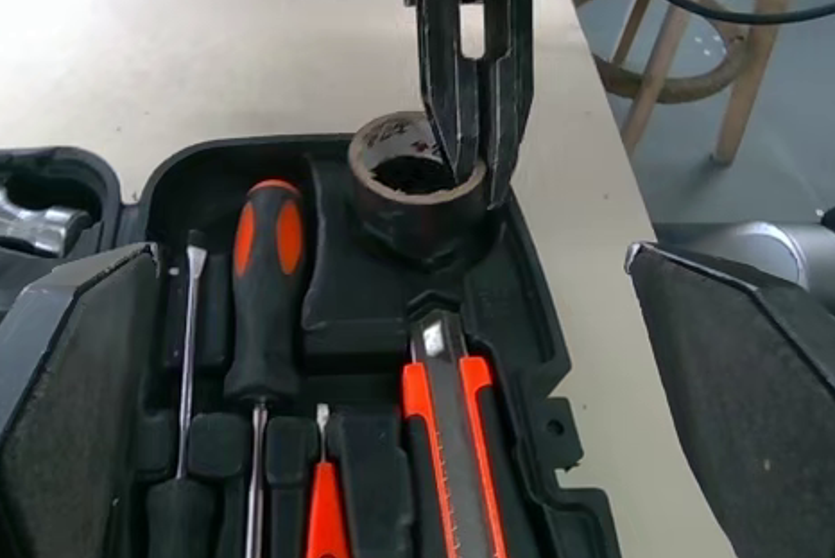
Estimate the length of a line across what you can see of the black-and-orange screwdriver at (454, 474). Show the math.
Actual size ≈ 2.2 cm
Edges: (415, 480), (492, 470)
Size in the image = √((492 - 415)² + (480 - 470)²) = 78 px
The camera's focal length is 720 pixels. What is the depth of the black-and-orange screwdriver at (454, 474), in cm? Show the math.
Distance = focal length × actual size / size in the image = 720 × 2.2 / 78 = 20.3 cm
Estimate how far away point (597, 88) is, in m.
0.32
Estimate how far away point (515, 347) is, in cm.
22.0
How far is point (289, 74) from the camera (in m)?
0.34
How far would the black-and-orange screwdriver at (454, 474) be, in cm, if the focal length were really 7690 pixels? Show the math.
Distance = focal length × actual size / size in the image = 7690 × 2.2 / 78 = 216.9 cm
